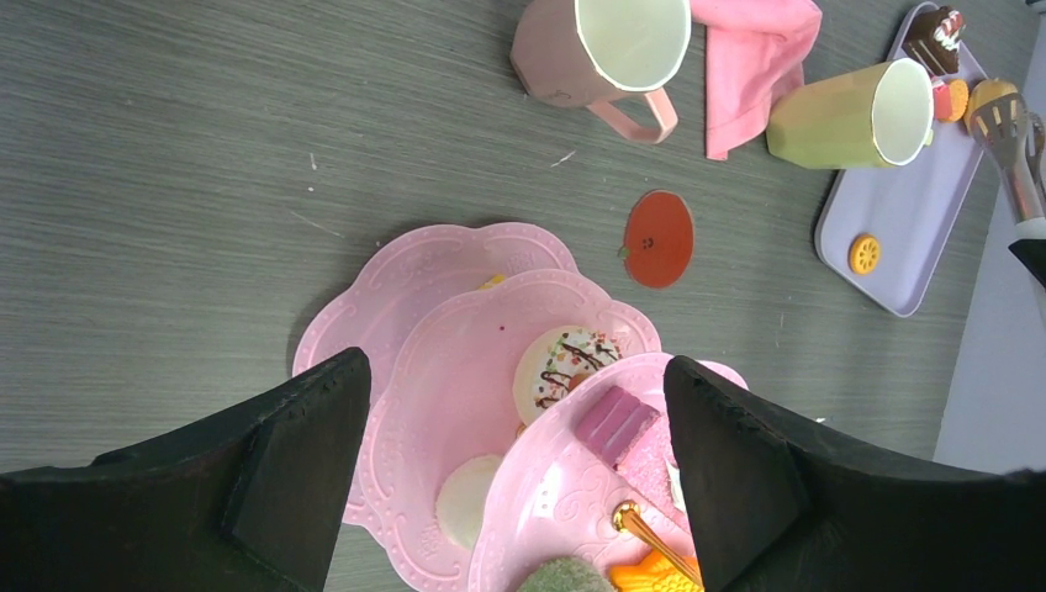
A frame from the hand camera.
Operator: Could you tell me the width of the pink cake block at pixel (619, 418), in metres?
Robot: 0.026 m
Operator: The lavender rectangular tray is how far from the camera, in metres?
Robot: 0.617 m
